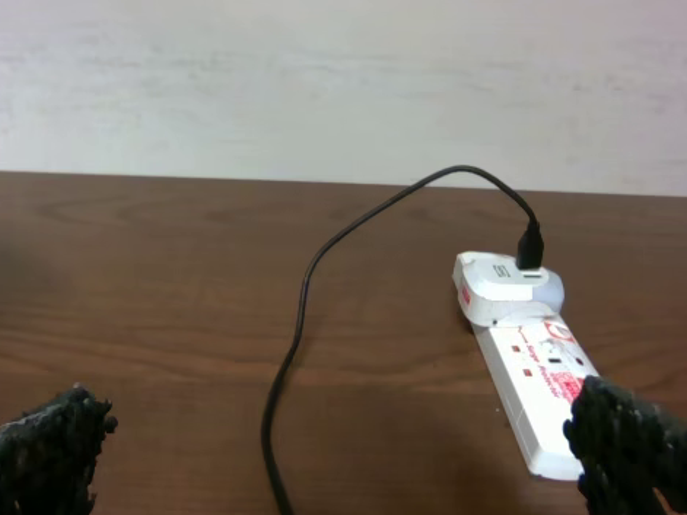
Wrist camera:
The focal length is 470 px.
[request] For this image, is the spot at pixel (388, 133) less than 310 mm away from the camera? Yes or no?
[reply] no
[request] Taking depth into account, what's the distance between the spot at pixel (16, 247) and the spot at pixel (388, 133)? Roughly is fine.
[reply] I get 427 mm.
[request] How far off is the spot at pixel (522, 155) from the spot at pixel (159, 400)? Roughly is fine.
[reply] Just about 513 mm.
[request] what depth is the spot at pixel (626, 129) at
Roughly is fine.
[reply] Maybe 593 mm.
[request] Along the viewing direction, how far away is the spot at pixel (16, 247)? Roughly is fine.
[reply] I'd estimate 450 mm.
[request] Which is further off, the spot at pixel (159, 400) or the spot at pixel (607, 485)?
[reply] Farther: the spot at pixel (159, 400)
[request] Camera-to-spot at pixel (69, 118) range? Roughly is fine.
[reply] Around 565 mm.
